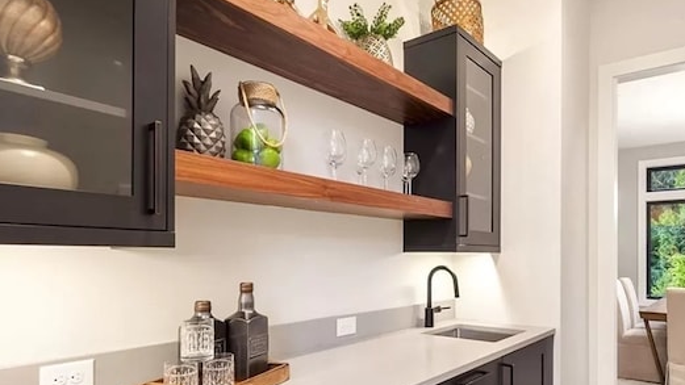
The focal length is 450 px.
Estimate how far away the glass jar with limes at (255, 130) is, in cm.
149.3
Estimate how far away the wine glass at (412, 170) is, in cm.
231.6
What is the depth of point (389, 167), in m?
2.127
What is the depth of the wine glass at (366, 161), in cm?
202.3
